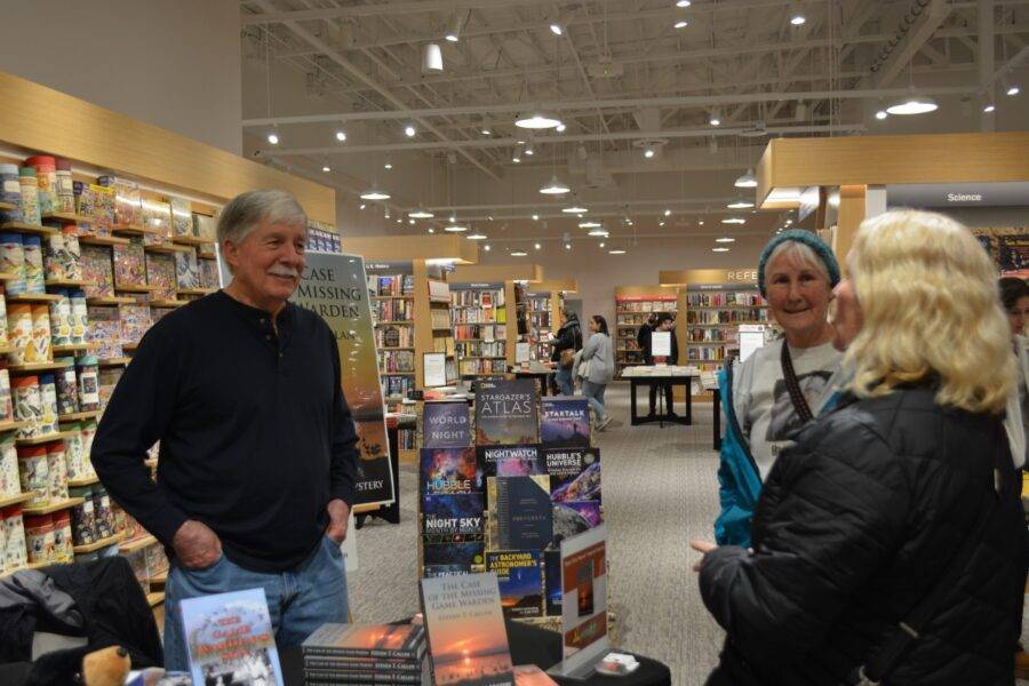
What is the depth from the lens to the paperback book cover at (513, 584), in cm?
425.4
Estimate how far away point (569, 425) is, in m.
4.434
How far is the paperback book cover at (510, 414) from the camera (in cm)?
438.3
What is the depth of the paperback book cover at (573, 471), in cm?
440.2
